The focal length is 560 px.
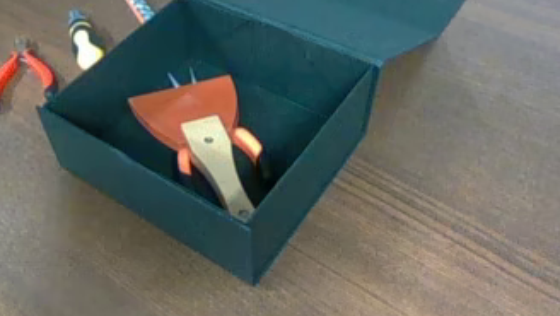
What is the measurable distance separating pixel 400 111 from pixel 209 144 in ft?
0.609

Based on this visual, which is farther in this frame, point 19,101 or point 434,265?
point 19,101

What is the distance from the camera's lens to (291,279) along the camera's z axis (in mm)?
415

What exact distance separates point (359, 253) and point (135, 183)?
0.578ft

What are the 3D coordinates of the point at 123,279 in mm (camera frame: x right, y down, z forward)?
(-118, 92, 408)

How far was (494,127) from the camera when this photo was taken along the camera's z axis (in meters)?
0.517

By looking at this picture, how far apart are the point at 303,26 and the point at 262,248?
0.648ft

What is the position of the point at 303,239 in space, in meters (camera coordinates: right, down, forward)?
(0.016, 0.063, 0.437)

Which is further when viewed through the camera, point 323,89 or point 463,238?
point 323,89

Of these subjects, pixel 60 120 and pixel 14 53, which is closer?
pixel 60 120

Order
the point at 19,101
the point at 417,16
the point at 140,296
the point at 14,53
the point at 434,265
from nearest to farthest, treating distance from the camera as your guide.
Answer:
the point at 140,296, the point at 434,265, the point at 19,101, the point at 14,53, the point at 417,16

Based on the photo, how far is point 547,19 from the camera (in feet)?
2.026

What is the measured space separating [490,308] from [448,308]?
0.095ft

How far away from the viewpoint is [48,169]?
47.0 cm

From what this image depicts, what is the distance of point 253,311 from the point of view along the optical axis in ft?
1.303

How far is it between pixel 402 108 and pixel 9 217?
36.1 cm

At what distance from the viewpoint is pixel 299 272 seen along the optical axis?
0.419 m

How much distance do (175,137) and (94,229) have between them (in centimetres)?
10.0

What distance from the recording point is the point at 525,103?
0.539 metres

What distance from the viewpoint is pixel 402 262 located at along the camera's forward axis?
428 mm

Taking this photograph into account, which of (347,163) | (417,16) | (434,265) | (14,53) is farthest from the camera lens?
(417,16)

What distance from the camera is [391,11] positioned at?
62.3 cm

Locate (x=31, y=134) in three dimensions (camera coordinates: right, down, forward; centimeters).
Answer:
(-23.5, -2.2, 49.6)
